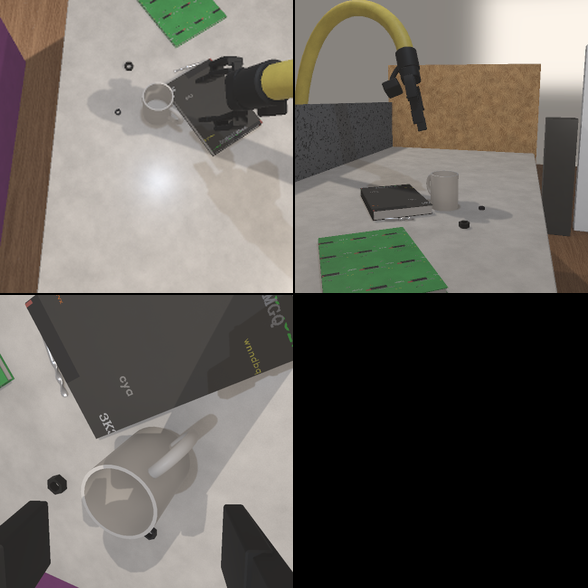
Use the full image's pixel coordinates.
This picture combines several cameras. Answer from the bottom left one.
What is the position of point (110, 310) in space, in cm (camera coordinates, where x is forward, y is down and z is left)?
(26.4, -10.2, 2.8)

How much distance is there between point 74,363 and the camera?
0.972ft

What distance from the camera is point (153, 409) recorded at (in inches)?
11.10

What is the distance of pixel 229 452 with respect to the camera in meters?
0.291

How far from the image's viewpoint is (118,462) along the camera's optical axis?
0.816 ft

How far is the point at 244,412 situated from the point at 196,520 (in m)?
0.122

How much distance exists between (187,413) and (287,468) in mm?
96

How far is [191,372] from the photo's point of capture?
256 mm

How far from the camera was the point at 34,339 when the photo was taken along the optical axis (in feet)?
1.080

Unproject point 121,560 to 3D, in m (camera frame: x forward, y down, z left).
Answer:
(0.400, 0.142, 0.029)

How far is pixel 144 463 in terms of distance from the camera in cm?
25.4

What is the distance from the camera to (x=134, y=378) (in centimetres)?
27.8

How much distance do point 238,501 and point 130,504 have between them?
0.099 metres

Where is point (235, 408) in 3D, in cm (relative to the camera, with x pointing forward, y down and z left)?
(27.4, -2.7, -7.3)

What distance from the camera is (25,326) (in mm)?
328
